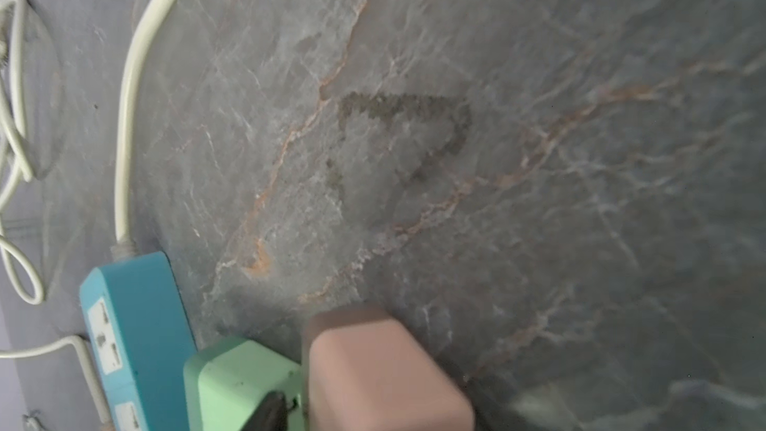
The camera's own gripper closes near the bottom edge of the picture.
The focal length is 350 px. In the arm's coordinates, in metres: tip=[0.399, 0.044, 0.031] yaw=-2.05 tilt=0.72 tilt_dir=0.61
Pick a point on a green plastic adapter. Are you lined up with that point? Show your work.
Green plastic adapter: pixel (235, 371)
Going straight down, the gripper lands at: (359, 412)
Error right in the picture ≈ -0.055 m
Error up in the picture ≈ -0.008 m (as if seen from straight overhead; perspective puts the point's pixel above the landing spot)
Picture right, in the arm's axes = (cos(yaw), sin(yaw)) = (cos(-2.05), sin(-2.05)) = (-0.461, -0.887)
Picture up, in the arm's axes = (-sin(yaw), cos(yaw)) = (0.887, -0.461)
Move = error right × picture right + error up × picture up = -0.055 × (-0.461, -0.887) + (-0.008) × (0.887, -0.461) = (0.018, 0.052) m
Target = tip + move = (0.399, 0.044) + (0.018, 0.052) = (0.417, 0.096) m
Length of the move = √(0.018² + 0.052²) = 0.055 m
Lined up (within 0.02 m)? 0.055 ≥ 0.02, so no
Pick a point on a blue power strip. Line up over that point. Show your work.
Blue power strip: pixel (131, 302)
Going straight down, the gripper lands at: (359, 412)
Error right in the picture ≈ -0.139 m
Error up in the picture ≈ -0.004 m
Picture right, in the arm's axes = (cos(yaw), sin(yaw)) = (cos(-2.05), sin(-2.05)) = (-0.461, -0.887)
Picture up, in the arm's axes = (-sin(yaw), cos(yaw)) = (0.887, -0.461)
Move = error right × picture right + error up × picture up = -0.139 × (-0.461, -0.887) + (-0.004) × (0.887, -0.461) = (0.061, 0.125) m
Target = tip + move = (0.399, 0.044) + (0.061, 0.125) = (0.460, 0.169) m
Length of the move = √(0.061² + 0.125²) = 0.139 m
Lined up before the move (within 0.02 m)? 0.139 ≥ 0.02, so no
